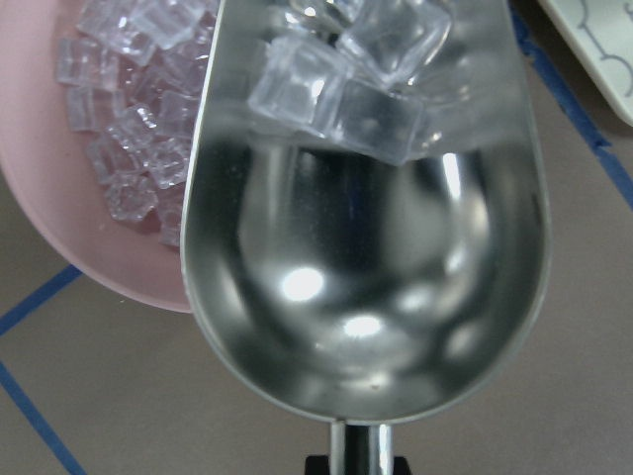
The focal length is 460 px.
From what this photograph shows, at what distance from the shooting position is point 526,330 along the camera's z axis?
12.8 centimetres

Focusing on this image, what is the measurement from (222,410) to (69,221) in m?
0.157

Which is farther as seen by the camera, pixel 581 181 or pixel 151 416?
pixel 151 416

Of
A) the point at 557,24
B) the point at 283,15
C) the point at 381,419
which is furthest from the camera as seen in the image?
the point at 557,24

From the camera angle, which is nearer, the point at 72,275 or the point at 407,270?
the point at 407,270

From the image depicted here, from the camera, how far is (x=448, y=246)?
0.447 ft

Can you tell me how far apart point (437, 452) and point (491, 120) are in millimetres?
242

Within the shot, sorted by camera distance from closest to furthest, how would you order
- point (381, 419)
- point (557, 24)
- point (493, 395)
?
point (381, 419) < point (557, 24) < point (493, 395)

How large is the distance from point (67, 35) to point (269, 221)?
177 mm

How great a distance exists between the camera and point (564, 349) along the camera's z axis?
28.9 centimetres

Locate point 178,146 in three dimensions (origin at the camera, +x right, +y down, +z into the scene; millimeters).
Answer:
(-72, -46, 235)

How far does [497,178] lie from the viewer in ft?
0.438

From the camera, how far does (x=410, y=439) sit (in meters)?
0.299

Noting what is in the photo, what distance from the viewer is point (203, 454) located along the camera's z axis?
306 mm

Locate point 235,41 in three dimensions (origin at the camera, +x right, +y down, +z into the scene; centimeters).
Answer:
(-2.4, -5.6, 13.2)

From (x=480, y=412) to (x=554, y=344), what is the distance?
0.064 metres

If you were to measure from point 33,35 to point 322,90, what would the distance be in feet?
0.555

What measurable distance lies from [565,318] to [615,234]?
0.060 meters

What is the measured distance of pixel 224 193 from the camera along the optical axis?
0.134 meters

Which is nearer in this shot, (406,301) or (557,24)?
(406,301)

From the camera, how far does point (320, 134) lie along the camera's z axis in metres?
0.138

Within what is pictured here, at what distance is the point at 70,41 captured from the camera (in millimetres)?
231

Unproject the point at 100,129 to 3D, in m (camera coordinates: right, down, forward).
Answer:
(-0.111, -0.055, 0.233)
